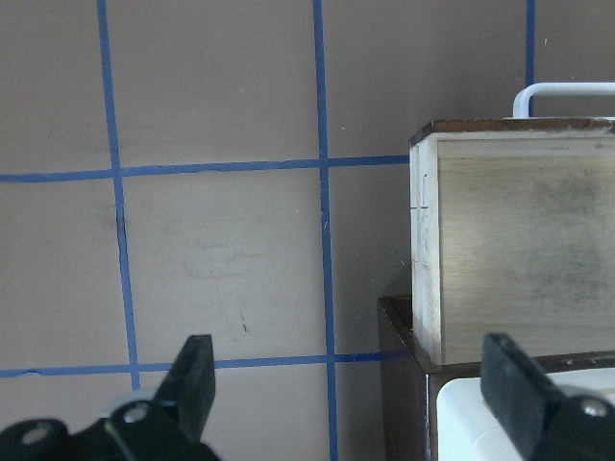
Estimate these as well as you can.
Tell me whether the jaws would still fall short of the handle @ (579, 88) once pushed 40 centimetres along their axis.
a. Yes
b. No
b
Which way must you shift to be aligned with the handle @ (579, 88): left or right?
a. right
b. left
a
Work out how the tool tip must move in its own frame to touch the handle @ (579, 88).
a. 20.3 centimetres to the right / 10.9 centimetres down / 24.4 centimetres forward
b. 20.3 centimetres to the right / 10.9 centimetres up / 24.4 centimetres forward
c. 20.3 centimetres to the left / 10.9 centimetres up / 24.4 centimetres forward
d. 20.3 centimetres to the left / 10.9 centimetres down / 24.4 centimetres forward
b
